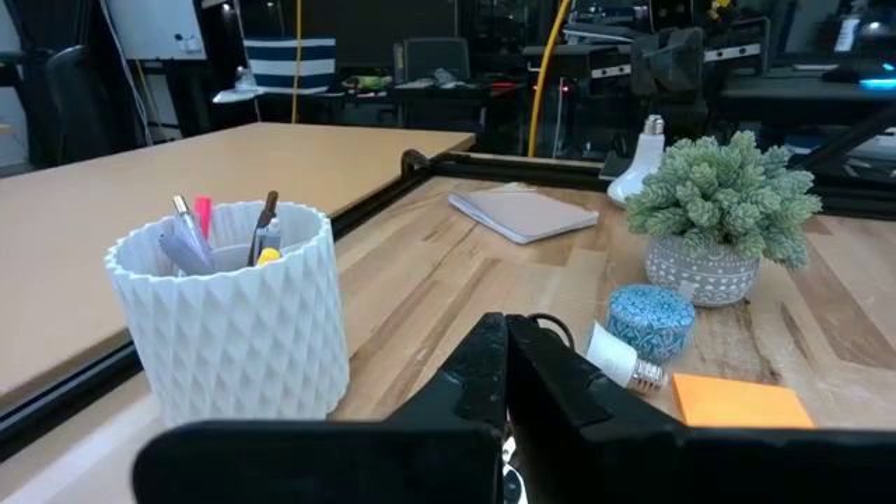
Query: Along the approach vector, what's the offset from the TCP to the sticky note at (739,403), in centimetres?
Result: 14.8
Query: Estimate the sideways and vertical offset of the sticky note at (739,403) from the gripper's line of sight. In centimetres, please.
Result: right: 17.8, down: 13.5
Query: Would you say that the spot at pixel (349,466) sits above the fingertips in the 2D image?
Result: no
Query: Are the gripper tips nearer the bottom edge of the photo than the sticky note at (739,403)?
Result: no
